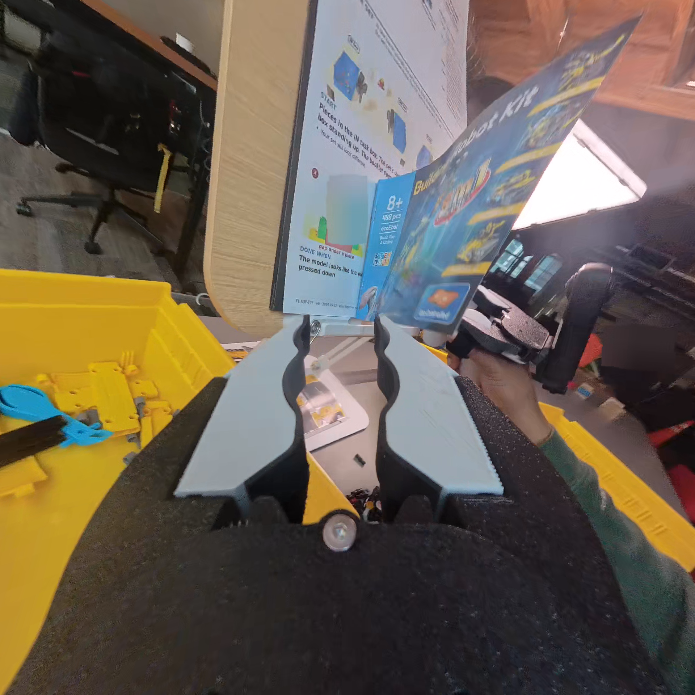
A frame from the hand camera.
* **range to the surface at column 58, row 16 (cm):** 89.1
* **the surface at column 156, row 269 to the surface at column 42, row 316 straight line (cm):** 187.4
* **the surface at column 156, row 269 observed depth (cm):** 179.2
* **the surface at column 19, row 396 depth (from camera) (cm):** 22.9
